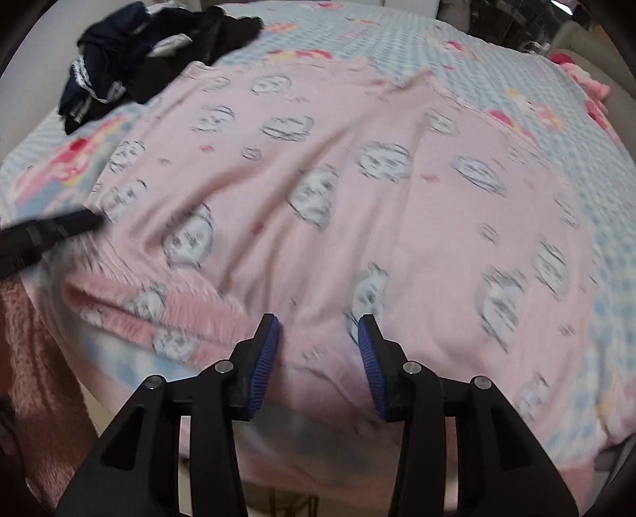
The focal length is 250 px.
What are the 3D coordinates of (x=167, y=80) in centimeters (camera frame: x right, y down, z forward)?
(-21.0, -25.2, 22.9)

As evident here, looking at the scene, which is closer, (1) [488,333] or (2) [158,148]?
(1) [488,333]

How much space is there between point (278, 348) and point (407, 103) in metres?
0.25

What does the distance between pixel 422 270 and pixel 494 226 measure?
0.06 meters

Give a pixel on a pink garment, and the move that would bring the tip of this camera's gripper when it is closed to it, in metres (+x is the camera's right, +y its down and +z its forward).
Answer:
(318, 191), offset (0.001, -0.079, 0.020)

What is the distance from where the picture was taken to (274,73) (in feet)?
0.81

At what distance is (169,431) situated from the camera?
5.2 centimetres

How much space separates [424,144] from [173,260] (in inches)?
8.08

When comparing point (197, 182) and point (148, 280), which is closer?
point (148, 280)

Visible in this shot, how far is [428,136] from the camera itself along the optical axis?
0.18 m

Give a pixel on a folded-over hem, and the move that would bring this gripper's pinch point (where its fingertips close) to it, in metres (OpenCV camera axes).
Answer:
(151, 306), offset (-0.093, -0.010, -0.016)

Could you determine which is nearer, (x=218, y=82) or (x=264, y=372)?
(x=264, y=372)

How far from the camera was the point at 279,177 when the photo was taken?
156 mm

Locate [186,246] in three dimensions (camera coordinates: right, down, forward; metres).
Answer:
(-0.076, -0.007, 0.130)

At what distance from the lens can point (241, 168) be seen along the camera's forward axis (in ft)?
0.53

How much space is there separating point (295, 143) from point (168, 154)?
0.11 meters

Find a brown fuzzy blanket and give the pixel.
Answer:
[44,378]

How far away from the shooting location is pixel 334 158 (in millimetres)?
164

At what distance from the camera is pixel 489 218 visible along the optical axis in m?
0.13

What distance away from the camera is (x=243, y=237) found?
134mm
